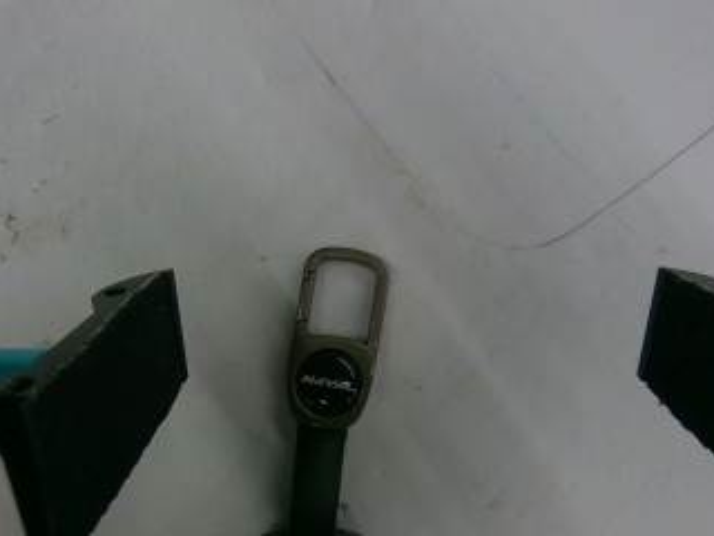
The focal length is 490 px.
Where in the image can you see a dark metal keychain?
column 333, row 374

